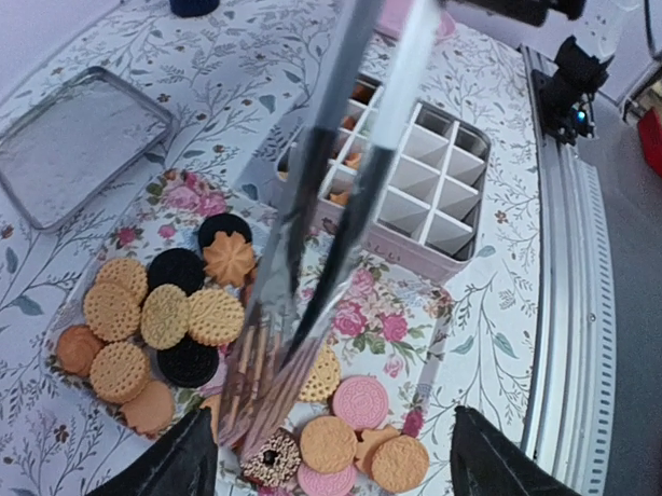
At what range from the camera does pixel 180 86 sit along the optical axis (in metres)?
0.39

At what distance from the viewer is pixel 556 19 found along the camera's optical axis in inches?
22.62

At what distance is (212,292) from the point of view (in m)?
0.27

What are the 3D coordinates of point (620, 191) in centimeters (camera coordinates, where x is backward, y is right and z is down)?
(-48.0, 48.5, -9.3)

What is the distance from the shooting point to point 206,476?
3.27 inches

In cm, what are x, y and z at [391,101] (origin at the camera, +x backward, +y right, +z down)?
(-7.2, 1.3, -3.0)

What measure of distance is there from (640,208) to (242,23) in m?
0.72

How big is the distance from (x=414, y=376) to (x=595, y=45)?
20.26 inches

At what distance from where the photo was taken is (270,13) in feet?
1.62

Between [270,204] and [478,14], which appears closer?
[270,204]

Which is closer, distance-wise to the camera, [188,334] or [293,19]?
[188,334]

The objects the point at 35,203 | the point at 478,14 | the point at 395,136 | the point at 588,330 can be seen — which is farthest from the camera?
the point at 478,14

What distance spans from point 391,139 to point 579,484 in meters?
0.40

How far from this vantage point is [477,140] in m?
0.37

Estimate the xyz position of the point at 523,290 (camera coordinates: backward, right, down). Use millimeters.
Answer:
(-348, 202, 45)

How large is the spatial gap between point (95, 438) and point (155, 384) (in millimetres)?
73

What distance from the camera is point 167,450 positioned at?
0.07 meters

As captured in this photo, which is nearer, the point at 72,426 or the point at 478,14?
the point at 72,426

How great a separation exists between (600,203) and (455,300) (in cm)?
33.2

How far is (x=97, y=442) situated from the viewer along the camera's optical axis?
0.21 meters

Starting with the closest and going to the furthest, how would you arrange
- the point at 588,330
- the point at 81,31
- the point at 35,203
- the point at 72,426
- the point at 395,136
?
the point at 395,136 < the point at 72,426 < the point at 35,203 < the point at 588,330 < the point at 81,31

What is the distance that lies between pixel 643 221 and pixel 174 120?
0.71 meters

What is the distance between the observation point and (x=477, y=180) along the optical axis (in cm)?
34.5
